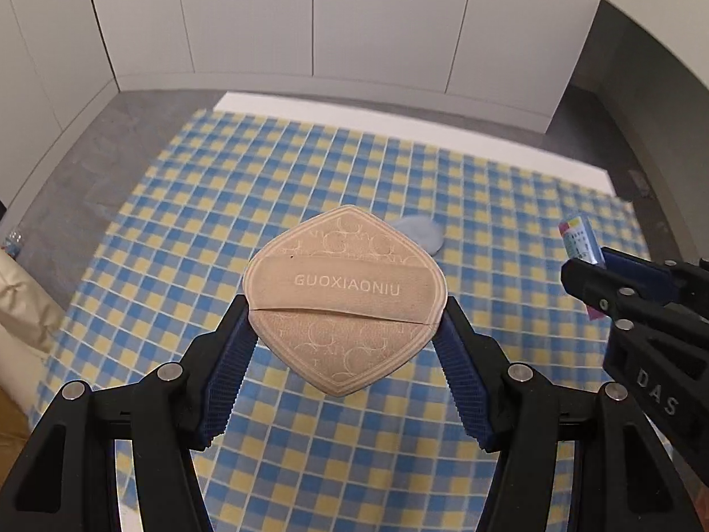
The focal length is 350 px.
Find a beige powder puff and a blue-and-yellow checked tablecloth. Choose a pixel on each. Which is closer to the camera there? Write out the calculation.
Beige powder puff: at (344, 300), depth ≈ 10.8 cm
Blue-and-yellow checked tablecloth: at (288, 457), depth ≈ 19.2 cm
Comparison: 10.8 < 19.2
Answer: beige powder puff
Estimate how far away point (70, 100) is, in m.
0.981
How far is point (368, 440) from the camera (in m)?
0.201
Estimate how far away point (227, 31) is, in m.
1.044
